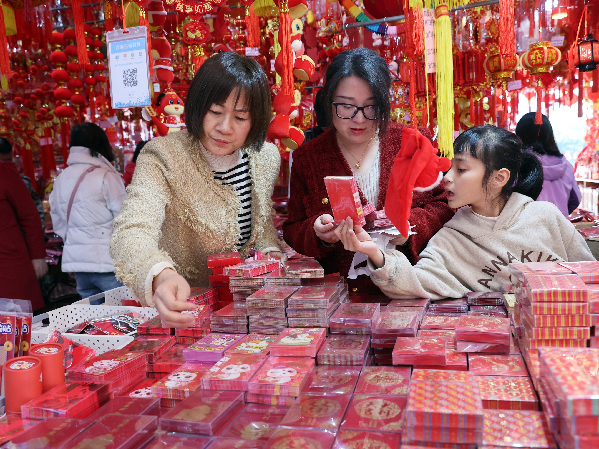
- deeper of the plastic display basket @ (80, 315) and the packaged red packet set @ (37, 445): The plastic display basket
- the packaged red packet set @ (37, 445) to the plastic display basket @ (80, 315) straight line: 0.69 m
